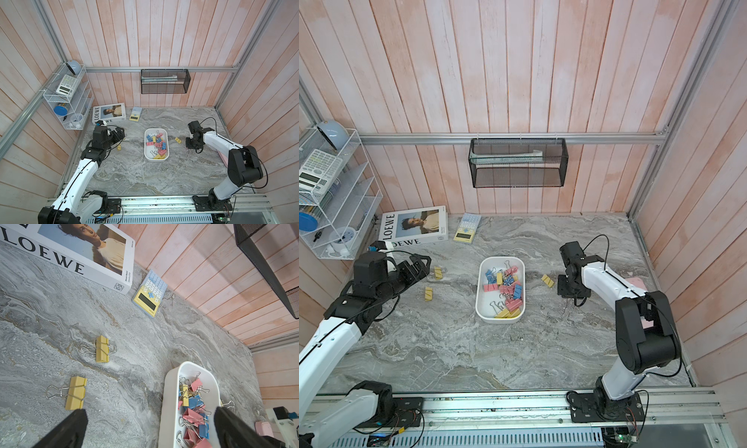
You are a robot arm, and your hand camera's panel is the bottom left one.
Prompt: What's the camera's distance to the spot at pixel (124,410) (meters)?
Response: 0.283 m

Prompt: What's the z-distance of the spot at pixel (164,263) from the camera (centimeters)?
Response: 47.2 cm

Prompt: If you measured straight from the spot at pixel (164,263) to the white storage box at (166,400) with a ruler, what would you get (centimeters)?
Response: 40.7 cm

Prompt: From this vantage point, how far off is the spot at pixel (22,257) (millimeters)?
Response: 266 mm

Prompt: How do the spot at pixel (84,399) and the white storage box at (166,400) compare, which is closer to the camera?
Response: The spot at pixel (84,399)

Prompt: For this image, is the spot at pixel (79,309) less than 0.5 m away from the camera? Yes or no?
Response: Yes

